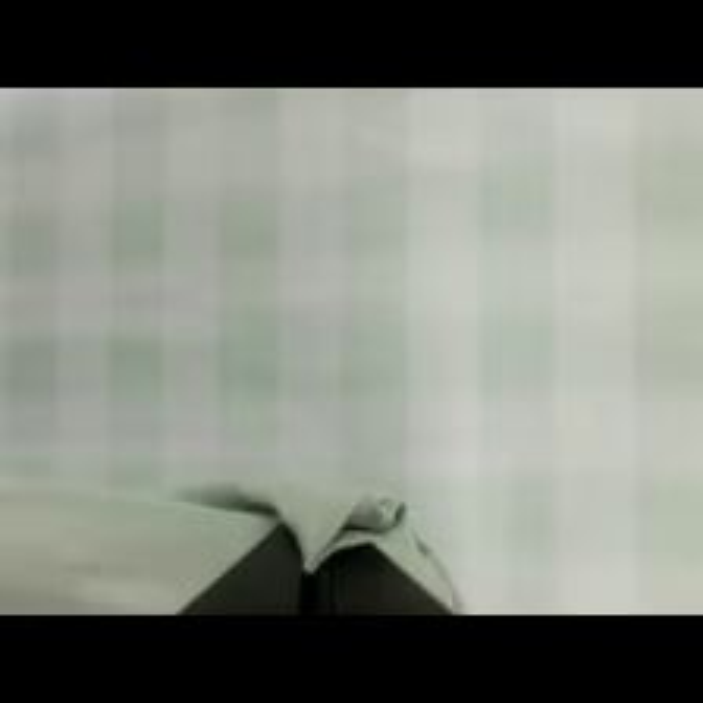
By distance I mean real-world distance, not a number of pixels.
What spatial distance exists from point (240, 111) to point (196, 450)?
0.722ft

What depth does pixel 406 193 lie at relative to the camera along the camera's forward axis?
0.429 m

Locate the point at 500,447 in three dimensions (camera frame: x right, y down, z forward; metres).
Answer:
(0.109, 0.032, 0.402)

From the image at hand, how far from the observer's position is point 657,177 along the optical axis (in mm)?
387

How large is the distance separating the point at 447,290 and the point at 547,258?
0.188 ft

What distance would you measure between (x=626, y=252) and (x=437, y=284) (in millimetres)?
102

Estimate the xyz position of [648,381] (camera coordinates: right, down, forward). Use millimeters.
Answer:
(182, -5, 383)

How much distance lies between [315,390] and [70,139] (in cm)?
25.1

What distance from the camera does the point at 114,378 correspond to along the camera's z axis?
0.482 meters

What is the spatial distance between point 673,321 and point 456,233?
0.412 ft

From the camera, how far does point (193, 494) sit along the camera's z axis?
0.458 m

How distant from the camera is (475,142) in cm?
41.7

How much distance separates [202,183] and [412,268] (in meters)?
0.152

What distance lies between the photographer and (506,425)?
40.3 centimetres

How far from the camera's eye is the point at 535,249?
0.405 meters

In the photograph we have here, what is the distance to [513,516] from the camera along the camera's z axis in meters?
0.397

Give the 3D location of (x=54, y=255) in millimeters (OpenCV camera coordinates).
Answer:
(-175, -94, 502)

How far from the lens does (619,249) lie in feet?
1.284
